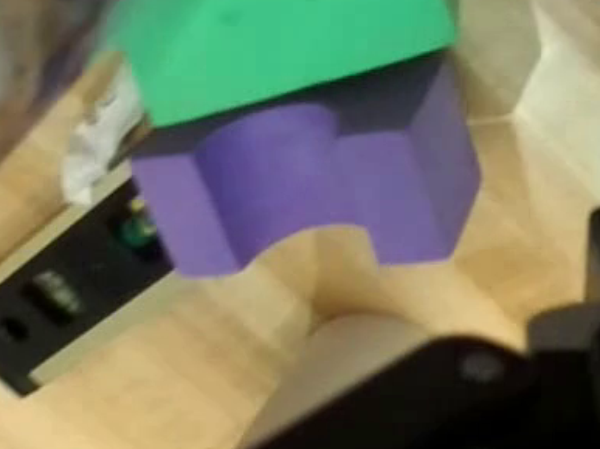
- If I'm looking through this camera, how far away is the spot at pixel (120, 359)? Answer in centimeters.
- Depth: 42.5 centimeters.
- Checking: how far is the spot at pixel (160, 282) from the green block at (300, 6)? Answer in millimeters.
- That's roughly 147 millimeters.
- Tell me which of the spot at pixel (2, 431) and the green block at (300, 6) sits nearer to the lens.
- The green block at (300, 6), I think.
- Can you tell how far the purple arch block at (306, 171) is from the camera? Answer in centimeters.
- That's 28.6 centimeters.
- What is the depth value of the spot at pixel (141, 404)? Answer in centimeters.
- Roughly 43.5 centimeters.
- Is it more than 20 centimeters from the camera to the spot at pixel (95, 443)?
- Yep
